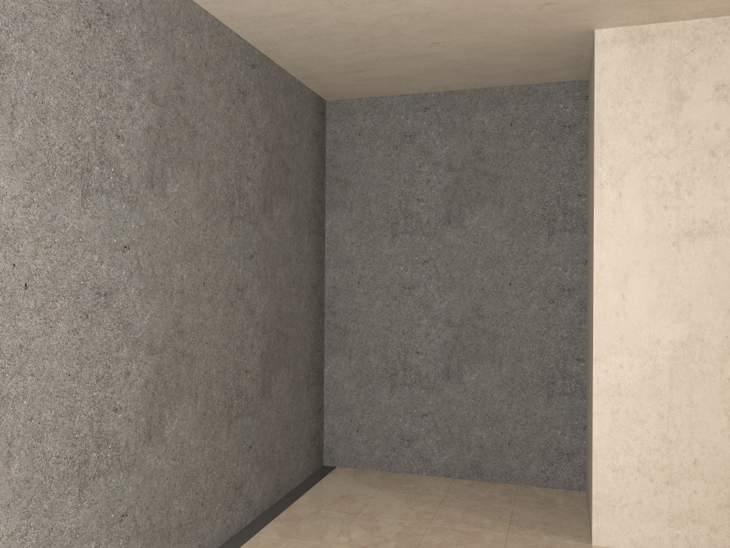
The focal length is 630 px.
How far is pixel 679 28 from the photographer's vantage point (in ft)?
9.72

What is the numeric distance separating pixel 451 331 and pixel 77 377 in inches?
97.4

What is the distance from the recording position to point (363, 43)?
3.28 m

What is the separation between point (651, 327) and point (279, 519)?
2127 millimetres

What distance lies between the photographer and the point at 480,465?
4.01m

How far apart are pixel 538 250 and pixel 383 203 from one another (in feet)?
3.43

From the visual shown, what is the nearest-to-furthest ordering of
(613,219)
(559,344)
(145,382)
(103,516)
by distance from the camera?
(103,516) → (145,382) → (613,219) → (559,344)

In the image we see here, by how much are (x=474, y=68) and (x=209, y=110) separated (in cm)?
160

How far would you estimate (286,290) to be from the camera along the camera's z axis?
12.3 feet

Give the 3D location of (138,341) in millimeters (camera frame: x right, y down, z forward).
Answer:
(-872, 260, 2436)

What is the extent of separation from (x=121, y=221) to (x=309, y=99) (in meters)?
2.03

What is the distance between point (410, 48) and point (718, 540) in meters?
2.81

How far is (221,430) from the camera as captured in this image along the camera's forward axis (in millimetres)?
3031

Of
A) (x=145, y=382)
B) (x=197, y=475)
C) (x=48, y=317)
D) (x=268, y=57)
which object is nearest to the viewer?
(x=48, y=317)

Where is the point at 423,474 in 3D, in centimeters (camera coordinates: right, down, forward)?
(38, 131, 412)

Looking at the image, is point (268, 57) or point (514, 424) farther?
point (514, 424)

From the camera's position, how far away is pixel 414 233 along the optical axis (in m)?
4.15

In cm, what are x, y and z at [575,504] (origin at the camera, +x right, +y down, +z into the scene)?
(120, 131, 362)

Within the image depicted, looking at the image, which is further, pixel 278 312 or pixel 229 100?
pixel 278 312

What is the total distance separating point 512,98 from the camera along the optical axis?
13.0 feet

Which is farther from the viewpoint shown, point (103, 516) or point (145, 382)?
point (145, 382)

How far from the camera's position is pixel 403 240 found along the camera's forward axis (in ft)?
13.7

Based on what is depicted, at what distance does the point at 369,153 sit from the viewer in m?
4.25
